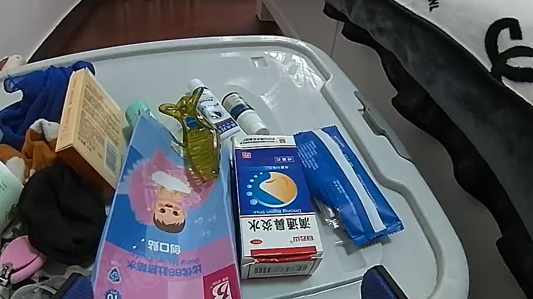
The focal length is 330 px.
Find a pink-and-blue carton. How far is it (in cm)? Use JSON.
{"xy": [170, 267], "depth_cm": 19.9}
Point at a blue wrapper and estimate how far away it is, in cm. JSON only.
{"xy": [347, 186], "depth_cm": 25.2}
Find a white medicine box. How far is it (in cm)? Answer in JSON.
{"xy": [275, 208], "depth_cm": 22.2}
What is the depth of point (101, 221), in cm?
22.3
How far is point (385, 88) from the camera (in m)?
0.502
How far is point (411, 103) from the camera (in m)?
0.372
